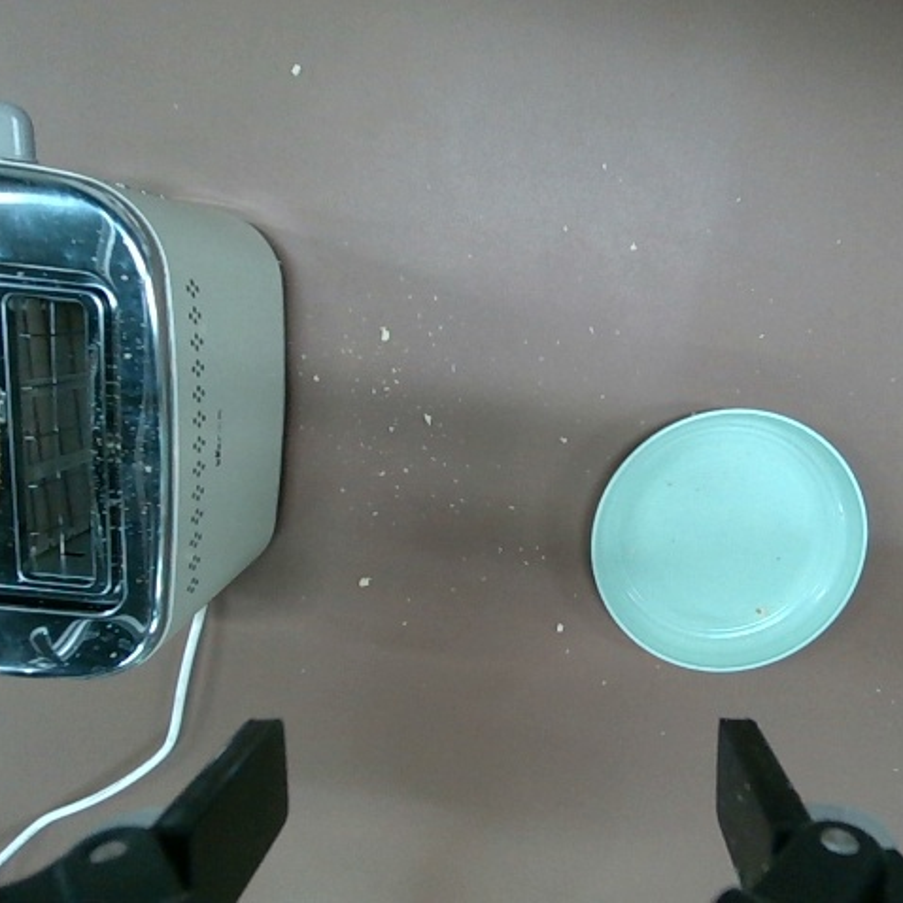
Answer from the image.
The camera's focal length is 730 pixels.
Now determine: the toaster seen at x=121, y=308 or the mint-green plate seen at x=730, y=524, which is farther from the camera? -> the mint-green plate
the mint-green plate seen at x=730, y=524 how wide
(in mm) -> 198 mm
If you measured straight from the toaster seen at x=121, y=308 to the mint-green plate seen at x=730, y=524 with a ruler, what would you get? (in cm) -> 40.3 cm
